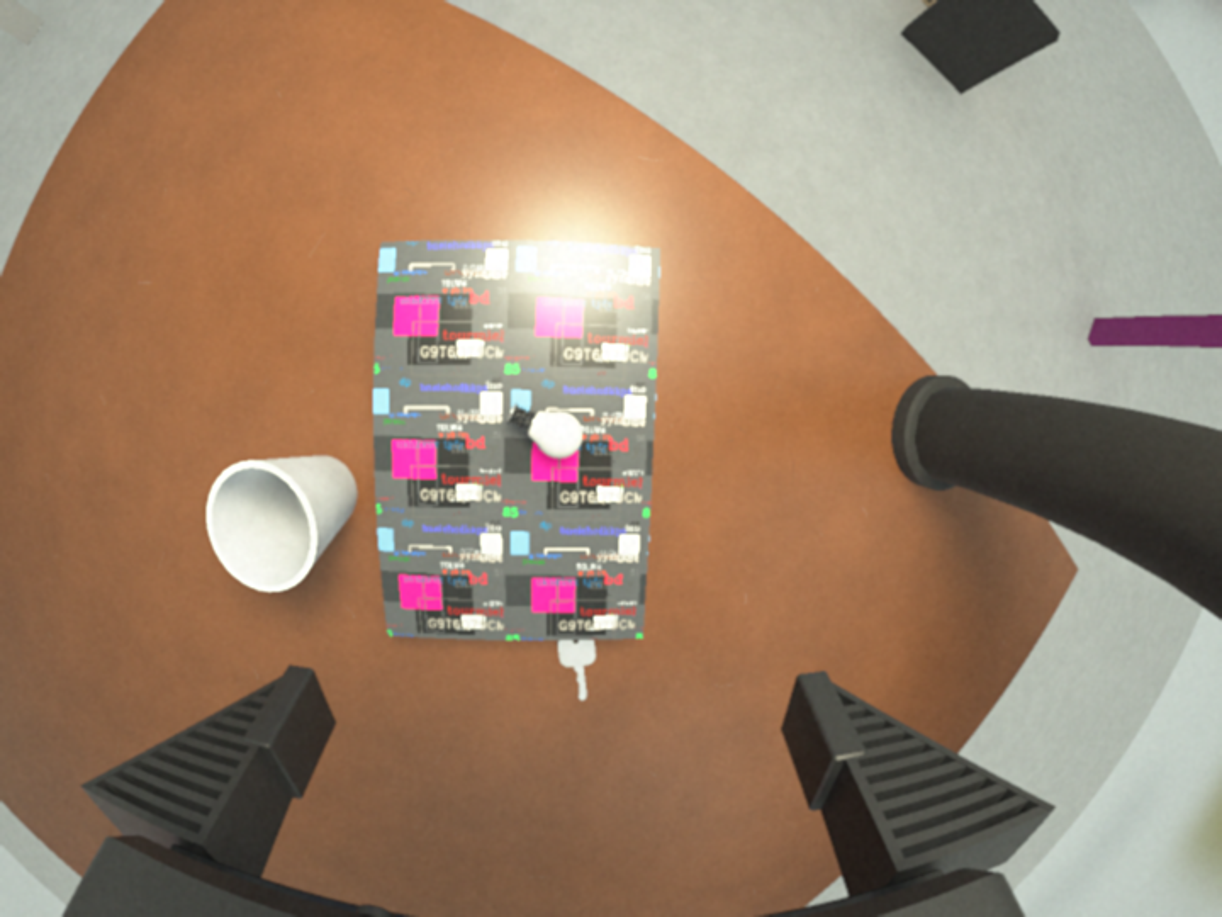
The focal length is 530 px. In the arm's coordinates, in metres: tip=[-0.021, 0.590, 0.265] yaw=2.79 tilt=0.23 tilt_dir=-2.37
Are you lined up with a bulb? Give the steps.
Bulb: at (549, 430)
Where the gripper would land: (541, 494)
Error right in the picture ~ 0.006 m
Error up in the picture ~ 0.039 m
Picture right, in the arm's axes = (cos(yaw), sin(yaw)) = (cos(2.79), sin(2.79)) = (-0.939, 0.344)
Picture up, in the arm's axes = (-sin(yaw), cos(yaw)) = (-0.344, -0.939)
Move = error right * picture right + error up * picture up = 0.006 * (-0.939, 0.344) + 0.039 * (-0.344, -0.939) = (-0.019, -0.035) m
New position = tip + move = (-0.021, 0.590) + (-0.019, -0.035) = (-0.040, 0.555) m
Distance to move = sqrt((-0.019)**2 + (-0.035)**2) = 0.040 m
Lined up (within 0.02 m)? 0.040 >= 0.02, so no
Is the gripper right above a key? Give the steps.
Key: at (577, 659)
Where the gripper would land: (541, 494)
Error right in the picture ~ 0.021 m
Error up in the picture ~ -0.124 m
Picture right, in the arm's axes = (cos(yaw), sin(yaw)) = (cos(2.79), sin(2.79)) = (-0.939, 0.344)
Picture up, in the arm's axes = (-sin(yaw), cos(yaw)) = (-0.344, -0.939)
Move = error right * picture right + error up * picture up = 0.021 * (-0.939, 0.344) + (-0.124) * (-0.344, -0.939) = (0.023, 0.124) m
New position = tip + move = (-0.021, 0.590) + (0.023, 0.124) = (0.002, 0.714) m
Distance to move = sqrt(0.023**2 + 0.124**2) = 0.126 m
Lined up (within 0.02 m)? 0.126 >= 0.02, so no
